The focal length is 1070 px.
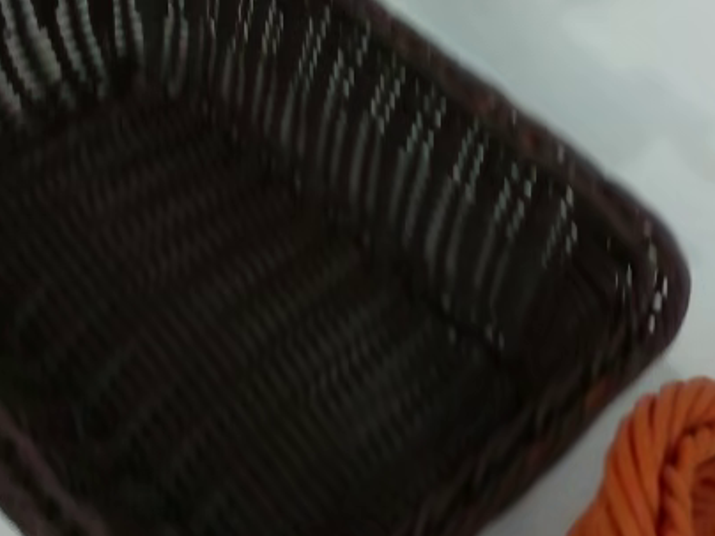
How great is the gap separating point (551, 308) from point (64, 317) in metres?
0.184

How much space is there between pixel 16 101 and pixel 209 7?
92mm

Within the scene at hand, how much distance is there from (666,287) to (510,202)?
0.225 feet

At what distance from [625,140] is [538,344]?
14.4cm

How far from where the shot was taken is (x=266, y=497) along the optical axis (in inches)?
14.65

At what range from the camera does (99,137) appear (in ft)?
1.536

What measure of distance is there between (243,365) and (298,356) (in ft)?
0.069

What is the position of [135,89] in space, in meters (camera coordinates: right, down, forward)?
(-0.100, -0.081, 0.486)

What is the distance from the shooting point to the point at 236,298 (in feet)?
1.383

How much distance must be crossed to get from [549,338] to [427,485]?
69 millimetres

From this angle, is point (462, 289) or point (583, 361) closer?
point (583, 361)

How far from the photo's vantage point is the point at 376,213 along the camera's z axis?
43.1cm

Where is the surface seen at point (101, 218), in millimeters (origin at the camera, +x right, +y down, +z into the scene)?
(-105, -20, 442)

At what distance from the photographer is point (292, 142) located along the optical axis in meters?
0.448

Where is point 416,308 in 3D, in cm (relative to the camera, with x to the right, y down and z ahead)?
(2.4, 1.6, 42.5)

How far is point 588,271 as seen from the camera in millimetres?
364

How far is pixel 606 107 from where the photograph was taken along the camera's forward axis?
50.5cm

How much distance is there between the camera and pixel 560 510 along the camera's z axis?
0.382 metres

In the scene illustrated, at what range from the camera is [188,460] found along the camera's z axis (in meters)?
0.378
